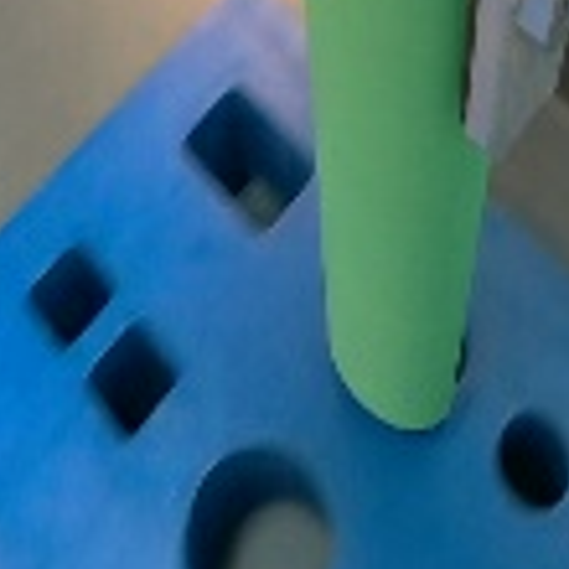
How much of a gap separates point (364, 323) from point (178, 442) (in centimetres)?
8.4

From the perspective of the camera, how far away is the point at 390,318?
0.593ft

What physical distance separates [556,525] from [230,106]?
0.15 m

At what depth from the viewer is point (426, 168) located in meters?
0.15

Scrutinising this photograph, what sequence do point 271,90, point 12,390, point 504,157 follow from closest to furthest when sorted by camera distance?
1. point 12,390
2. point 271,90
3. point 504,157

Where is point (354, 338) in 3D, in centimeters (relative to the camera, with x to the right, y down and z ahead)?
(1.7, 0.9, 19.5)

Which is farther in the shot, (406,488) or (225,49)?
(225,49)

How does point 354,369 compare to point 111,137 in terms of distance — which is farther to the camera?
point 111,137

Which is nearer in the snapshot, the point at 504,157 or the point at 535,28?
the point at 535,28

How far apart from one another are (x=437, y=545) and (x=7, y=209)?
0.21 m

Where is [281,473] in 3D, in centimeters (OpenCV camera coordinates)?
(0.0, 4.4, 26.1)

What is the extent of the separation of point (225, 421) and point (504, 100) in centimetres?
14.6

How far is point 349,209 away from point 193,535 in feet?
0.38

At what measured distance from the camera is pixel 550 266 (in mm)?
254

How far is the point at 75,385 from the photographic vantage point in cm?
26.0

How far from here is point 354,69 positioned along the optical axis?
135mm

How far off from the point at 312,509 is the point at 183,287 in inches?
2.75

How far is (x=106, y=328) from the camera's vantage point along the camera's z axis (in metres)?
0.27

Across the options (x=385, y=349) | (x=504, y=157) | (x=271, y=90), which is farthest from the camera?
(x=504, y=157)

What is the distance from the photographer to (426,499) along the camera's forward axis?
235 millimetres

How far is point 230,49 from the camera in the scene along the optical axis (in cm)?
29.7

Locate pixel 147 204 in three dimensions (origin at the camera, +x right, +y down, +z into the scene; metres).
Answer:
(-0.046, -0.021, 0.279)

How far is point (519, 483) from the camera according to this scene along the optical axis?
0.889ft
